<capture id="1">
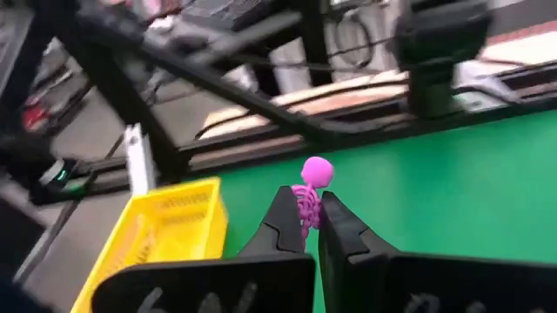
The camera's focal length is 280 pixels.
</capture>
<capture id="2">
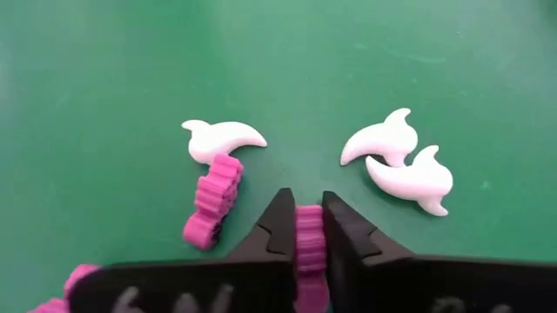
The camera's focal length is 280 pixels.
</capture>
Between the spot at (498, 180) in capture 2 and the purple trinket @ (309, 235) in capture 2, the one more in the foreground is the purple trinket @ (309, 235) in capture 2.
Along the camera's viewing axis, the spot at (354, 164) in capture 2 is 0.12 m out.
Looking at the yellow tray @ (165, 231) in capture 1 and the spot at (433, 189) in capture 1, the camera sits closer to the spot at (433, 189) in capture 1.
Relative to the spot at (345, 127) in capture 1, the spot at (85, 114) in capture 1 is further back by 2.26 m.
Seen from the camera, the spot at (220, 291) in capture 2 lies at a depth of 0.04 m.
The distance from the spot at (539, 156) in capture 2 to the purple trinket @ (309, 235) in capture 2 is 0.11 m.
